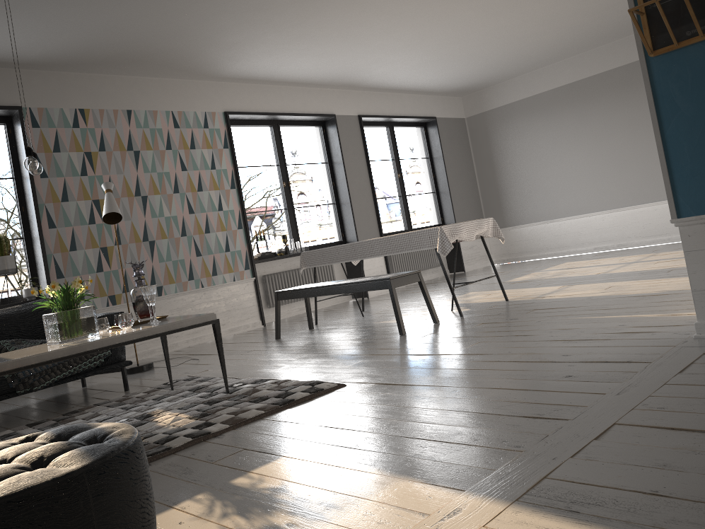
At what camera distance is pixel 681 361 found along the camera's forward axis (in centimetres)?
275

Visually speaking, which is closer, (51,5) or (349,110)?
(51,5)

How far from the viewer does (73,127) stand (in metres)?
6.21

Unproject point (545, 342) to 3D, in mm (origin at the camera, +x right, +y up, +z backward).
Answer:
(1119, -451, -3663)

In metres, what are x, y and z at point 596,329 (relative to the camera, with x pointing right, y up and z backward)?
(1.46, -0.38, -3.77)

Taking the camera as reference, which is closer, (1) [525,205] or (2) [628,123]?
(2) [628,123]

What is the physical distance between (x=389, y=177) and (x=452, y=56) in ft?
157

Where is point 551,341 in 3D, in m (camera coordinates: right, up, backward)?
(1.16, -0.44, -3.67)

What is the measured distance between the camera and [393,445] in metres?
2.36

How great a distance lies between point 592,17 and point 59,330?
7.01m

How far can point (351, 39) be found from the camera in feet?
22.2

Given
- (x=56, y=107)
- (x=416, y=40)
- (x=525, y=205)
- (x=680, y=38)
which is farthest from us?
(x=525, y=205)

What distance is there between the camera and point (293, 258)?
27.3 ft

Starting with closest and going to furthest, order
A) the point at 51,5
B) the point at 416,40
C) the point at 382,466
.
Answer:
the point at 382,466 → the point at 51,5 → the point at 416,40

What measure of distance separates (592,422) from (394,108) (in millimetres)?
7989

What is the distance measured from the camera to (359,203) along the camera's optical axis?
8.87 meters

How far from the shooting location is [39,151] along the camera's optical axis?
597cm

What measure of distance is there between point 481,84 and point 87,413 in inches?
323

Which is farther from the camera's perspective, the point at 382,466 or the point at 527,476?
the point at 382,466

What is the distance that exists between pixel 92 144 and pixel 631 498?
6.06 m

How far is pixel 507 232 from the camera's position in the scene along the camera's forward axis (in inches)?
420

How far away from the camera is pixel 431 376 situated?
10.9 feet

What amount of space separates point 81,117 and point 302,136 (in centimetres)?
4369
